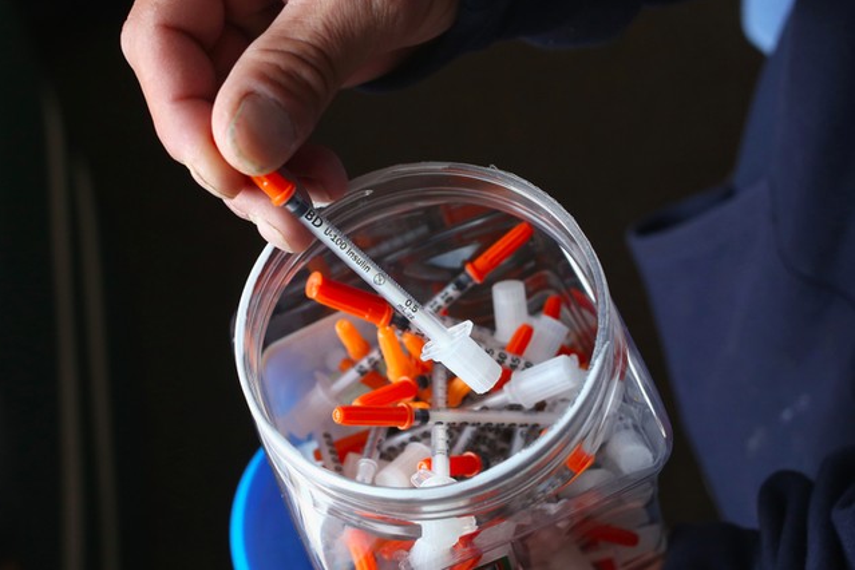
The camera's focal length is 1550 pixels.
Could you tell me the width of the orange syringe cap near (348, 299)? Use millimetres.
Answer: 9 mm
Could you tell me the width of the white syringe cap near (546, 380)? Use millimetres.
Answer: 12 mm
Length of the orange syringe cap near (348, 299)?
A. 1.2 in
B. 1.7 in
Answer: A
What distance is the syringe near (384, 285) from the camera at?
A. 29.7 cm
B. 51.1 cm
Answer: B
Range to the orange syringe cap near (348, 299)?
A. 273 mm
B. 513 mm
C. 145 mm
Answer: B
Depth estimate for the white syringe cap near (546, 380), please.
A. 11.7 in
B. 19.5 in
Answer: B
